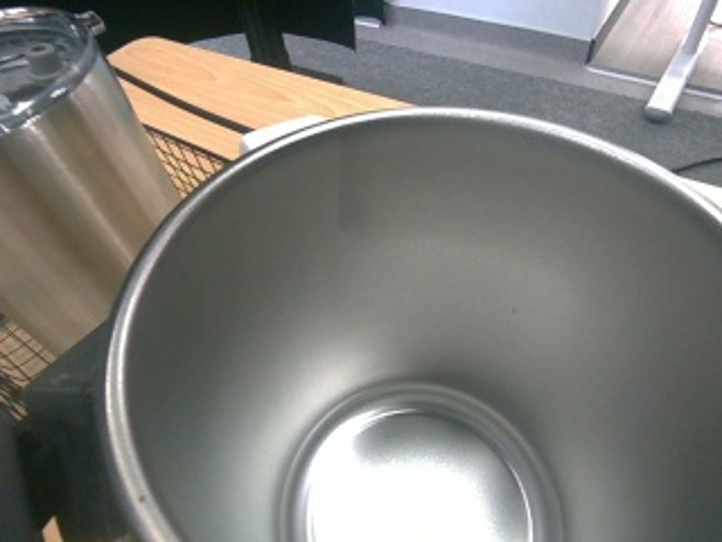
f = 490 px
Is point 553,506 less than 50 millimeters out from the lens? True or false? false
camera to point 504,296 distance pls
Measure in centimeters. 11.6
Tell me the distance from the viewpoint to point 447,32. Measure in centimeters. 173.1
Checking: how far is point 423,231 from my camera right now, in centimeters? 11.3
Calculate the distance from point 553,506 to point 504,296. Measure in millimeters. 50
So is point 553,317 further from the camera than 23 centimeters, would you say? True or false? false
